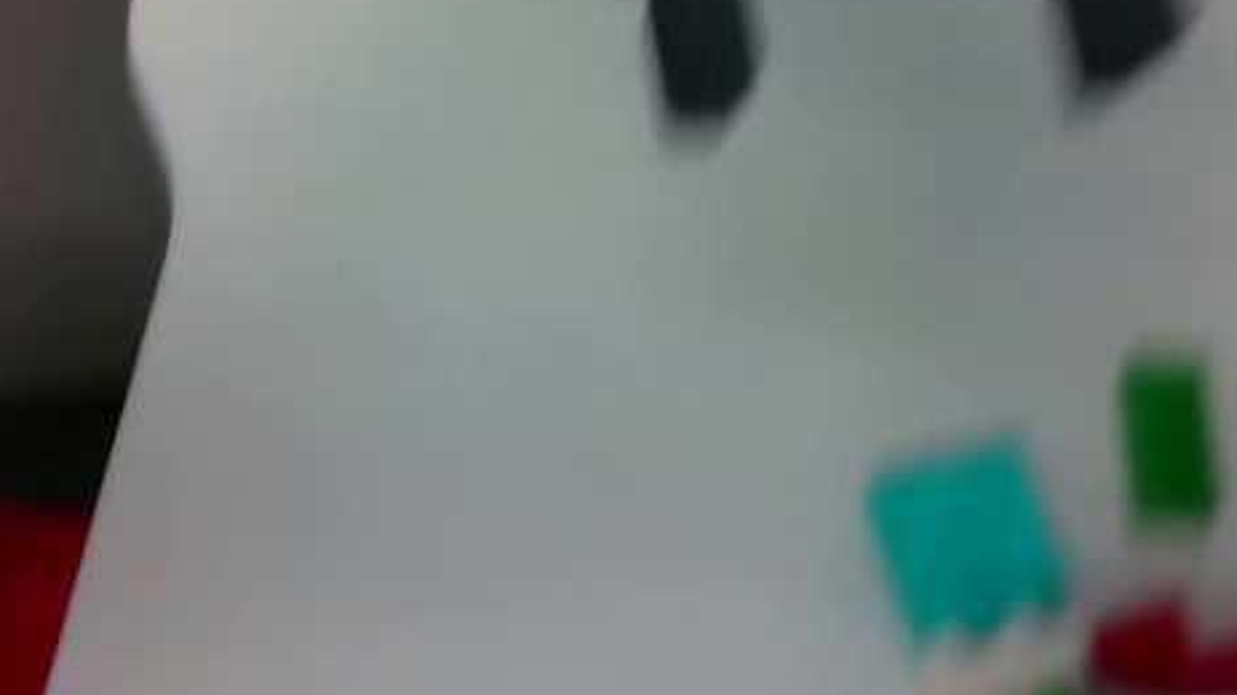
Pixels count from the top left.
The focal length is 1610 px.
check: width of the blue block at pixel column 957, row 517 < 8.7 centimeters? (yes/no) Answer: yes
